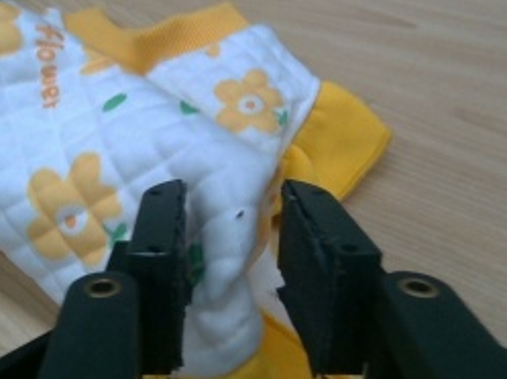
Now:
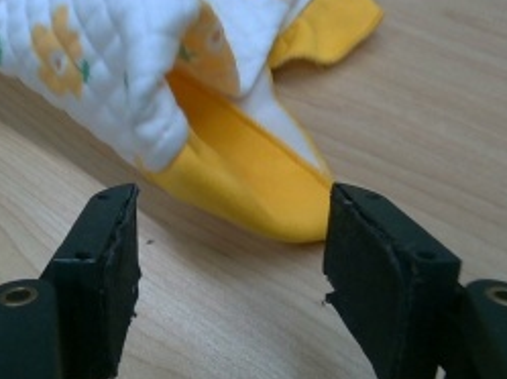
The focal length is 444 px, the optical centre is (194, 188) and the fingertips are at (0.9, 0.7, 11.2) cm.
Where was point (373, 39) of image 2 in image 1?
[382, 160]
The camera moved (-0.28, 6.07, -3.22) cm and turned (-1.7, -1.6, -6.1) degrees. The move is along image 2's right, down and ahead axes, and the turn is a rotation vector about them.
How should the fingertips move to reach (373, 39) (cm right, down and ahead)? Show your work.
Same point in image 1: (382, 160)
Lens distortion: small
Without the rotation = (382, 160) rotated by (1.7, 1.6, 6.1) degrees = (400, 167)
Parallax in y = 167 − 39 = 128 px
Pixels from centre = 167 − 188 = -21 px
Depth = (focal length × move down − pixels from centre × move ahead) ÷ parallax = (444 × 6.07 − (-21) × (-3.22)) ÷ 128 = (2695.08 − 67.62) ÷ 128 = 2627.46 ÷ 128 = 20.5 cm
Right of the camera = (x − centre x) × depth ÷ focal length = (373 − 194) × 20.5 ÷ 444 = 8.3 cm
Down from the camera = (y − centre y) × depth ÷ focal length = (39 − 188) × 20.5 ÷ 444 = -6.9 cm
From the fingertips = (right, down, depth) − fingertips = (8.3, -6.9, 20.5) − (0.9, 0.7, 11.2) = (7.4, -7.6, 9.3) cm
Would closing now pinch that exact spot? no
